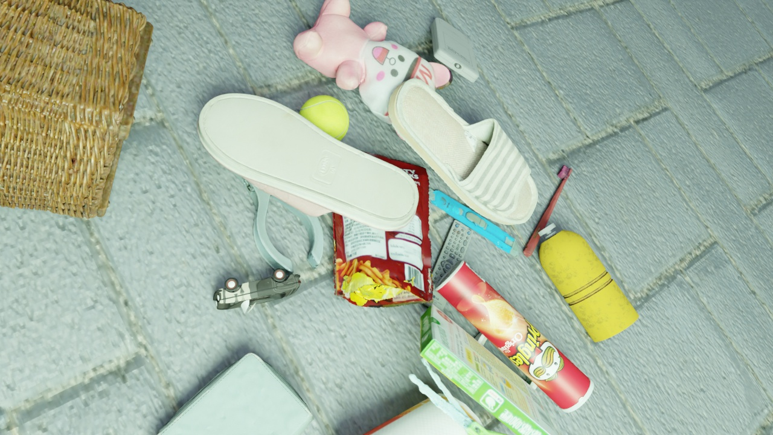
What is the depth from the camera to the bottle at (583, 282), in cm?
76.5
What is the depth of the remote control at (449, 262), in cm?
72.5
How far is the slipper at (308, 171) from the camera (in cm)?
65.2
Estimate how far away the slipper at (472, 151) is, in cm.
75.1
